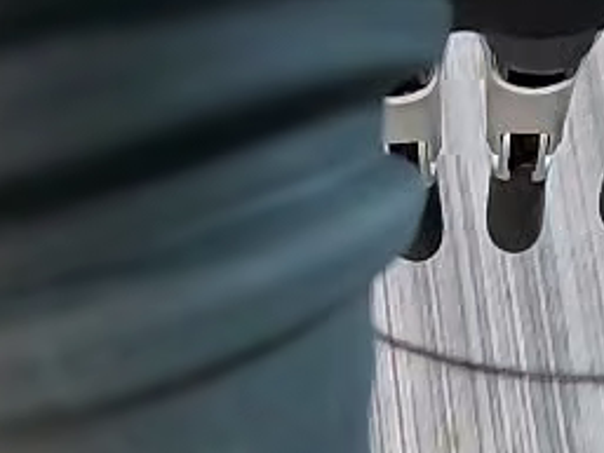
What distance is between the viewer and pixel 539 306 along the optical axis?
596 millimetres

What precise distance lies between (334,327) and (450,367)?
593 millimetres

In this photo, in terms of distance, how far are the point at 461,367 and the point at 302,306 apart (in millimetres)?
594

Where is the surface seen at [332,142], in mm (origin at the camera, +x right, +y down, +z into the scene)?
(3, -7, 63)

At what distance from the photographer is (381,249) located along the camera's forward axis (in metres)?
0.070

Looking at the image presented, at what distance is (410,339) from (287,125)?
621 mm

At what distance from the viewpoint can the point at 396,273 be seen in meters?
0.680

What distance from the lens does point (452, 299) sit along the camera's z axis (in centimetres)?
64.3

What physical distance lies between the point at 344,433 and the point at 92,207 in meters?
0.032

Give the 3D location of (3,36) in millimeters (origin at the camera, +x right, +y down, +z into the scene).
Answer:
(-16, -11, 46)

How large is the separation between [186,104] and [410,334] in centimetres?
62.8

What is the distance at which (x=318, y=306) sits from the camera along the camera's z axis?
6.5 cm

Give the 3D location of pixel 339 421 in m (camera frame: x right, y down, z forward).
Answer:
(0.004, 0.019, 0.068)

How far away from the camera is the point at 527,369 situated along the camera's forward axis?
1.953 ft

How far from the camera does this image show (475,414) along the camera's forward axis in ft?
2.007

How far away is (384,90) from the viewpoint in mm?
67

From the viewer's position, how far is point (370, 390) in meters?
0.078
